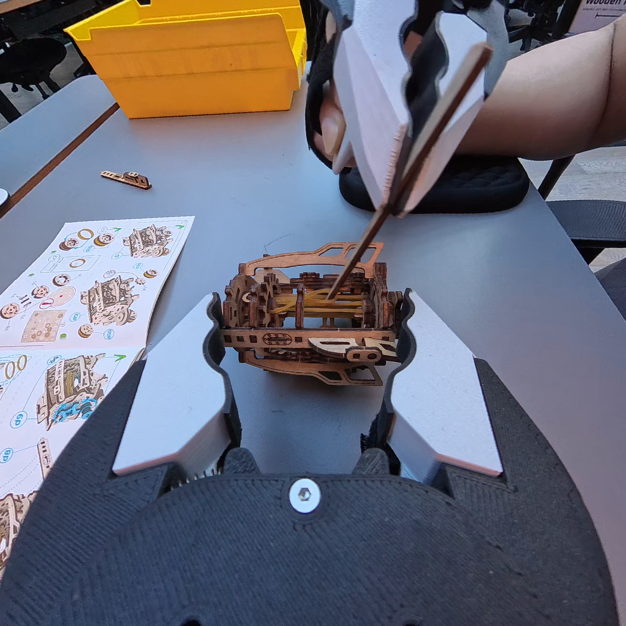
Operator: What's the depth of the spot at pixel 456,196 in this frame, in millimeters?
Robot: 244mm.
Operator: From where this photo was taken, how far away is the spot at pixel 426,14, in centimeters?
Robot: 12.2cm.
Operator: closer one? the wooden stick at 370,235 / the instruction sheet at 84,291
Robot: The wooden stick.
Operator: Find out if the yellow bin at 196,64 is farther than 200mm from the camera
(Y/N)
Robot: Y.
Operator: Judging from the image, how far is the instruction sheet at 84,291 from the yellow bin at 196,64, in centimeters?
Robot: 35.0cm.
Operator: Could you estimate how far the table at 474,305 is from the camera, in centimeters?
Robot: 19.9cm.
